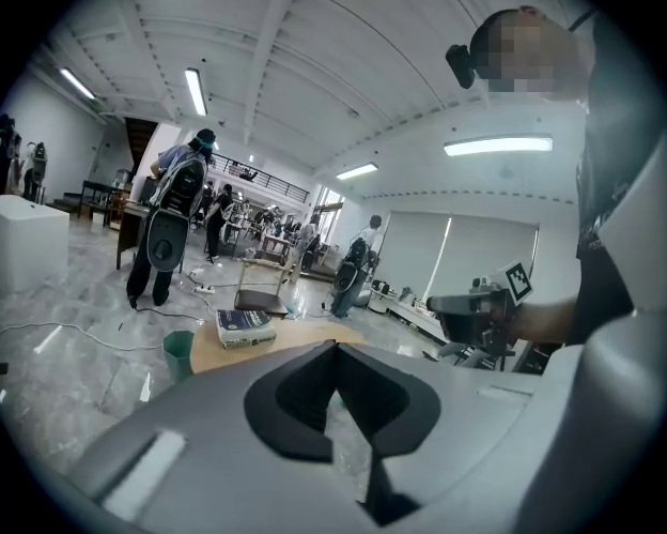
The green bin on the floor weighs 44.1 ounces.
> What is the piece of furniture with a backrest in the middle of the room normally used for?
Sitting on
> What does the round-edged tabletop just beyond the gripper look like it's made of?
It looks like it's made of light-coloured wood.
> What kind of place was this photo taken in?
A large indoor workshop or lab
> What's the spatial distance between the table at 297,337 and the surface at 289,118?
333 centimeters
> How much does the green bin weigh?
The green bin weighs 44.1 ounces.
